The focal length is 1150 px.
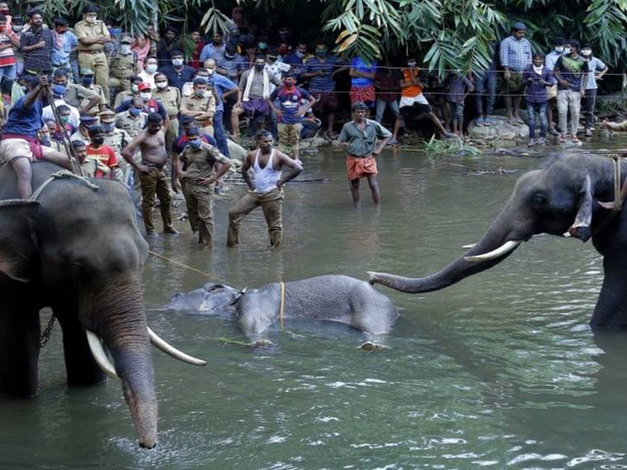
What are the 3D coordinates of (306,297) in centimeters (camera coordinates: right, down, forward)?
(-5, 50, 921)

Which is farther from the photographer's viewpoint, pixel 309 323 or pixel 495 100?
pixel 495 100

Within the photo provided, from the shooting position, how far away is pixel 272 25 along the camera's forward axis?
2161 cm

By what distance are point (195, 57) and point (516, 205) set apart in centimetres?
1224

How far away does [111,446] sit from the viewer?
6718mm

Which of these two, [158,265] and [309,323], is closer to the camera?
[309,323]

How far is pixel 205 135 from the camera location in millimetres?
13570

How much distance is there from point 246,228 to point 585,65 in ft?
31.7

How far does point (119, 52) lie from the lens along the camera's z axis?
18.0 m

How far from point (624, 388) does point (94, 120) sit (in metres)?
8.10

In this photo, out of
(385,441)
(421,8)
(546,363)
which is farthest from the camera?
(421,8)

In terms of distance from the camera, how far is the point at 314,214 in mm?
14211

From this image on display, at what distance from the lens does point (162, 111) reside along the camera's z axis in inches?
568

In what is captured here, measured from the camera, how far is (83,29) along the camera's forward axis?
57.1ft

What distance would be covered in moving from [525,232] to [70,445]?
12.7 feet

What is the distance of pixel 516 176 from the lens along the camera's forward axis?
16.7 meters

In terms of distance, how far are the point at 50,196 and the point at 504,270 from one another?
5.58 meters

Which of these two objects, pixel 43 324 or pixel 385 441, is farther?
pixel 43 324

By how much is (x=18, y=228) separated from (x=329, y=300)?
126 inches

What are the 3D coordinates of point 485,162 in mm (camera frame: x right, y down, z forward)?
(2732, -1157, 18282)

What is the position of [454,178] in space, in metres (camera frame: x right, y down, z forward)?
(2.04, -0.82, 16.69)

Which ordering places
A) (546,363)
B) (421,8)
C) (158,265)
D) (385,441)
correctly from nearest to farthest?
1. (385,441)
2. (546,363)
3. (158,265)
4. (421,8)

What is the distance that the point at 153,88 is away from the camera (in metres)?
16.5
